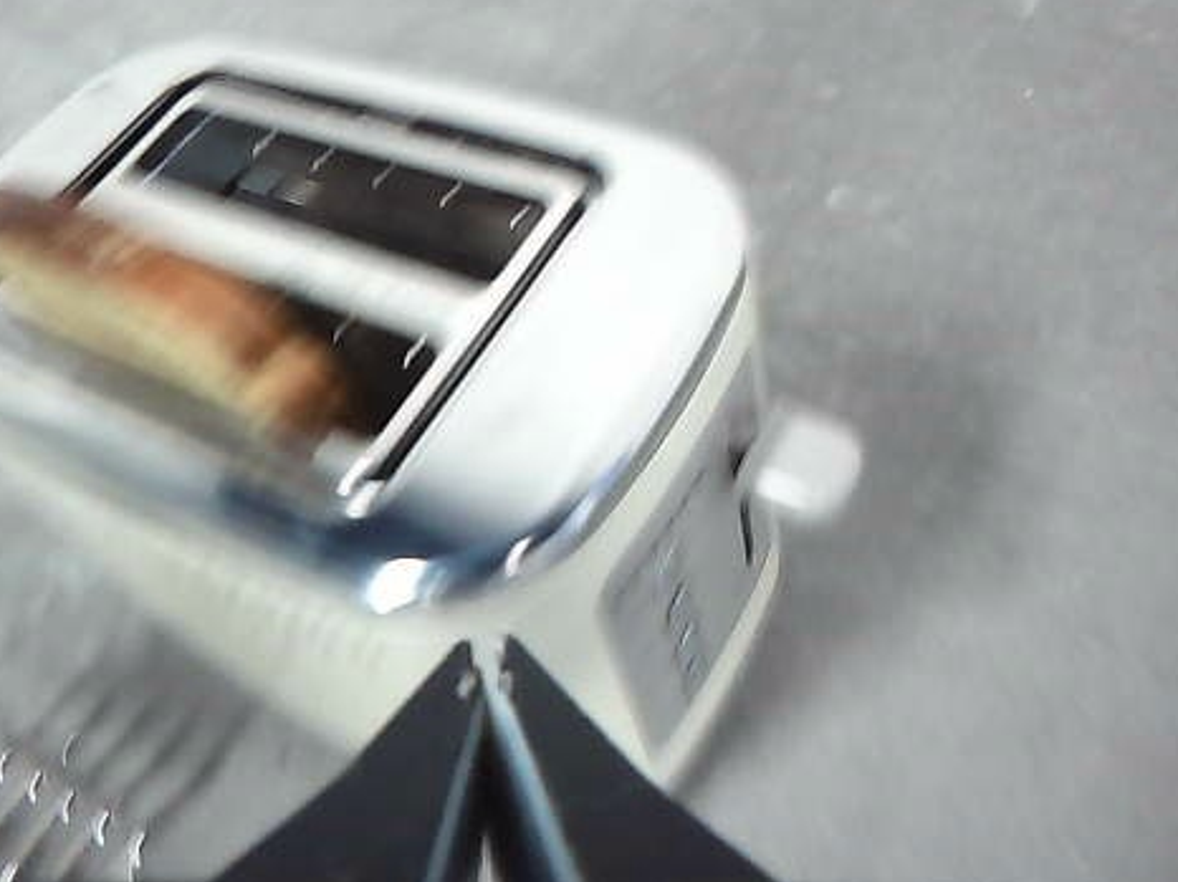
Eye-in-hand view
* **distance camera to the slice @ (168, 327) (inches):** 10.6
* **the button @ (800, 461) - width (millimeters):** 25
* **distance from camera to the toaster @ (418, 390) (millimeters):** 269
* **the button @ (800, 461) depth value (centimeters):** 29.0
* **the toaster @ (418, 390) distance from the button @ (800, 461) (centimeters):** 9.9
